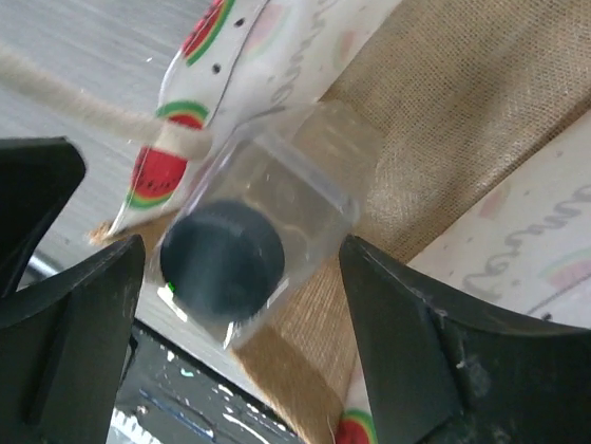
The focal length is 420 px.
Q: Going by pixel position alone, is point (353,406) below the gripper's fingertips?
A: Yes.
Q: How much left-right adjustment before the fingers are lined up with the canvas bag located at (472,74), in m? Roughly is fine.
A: Best guess: 0.13 m to the right.
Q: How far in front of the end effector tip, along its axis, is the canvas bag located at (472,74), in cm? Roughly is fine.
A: Looks like 12 cm.
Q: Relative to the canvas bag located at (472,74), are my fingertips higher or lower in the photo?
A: The fingertips are lower in the photo.
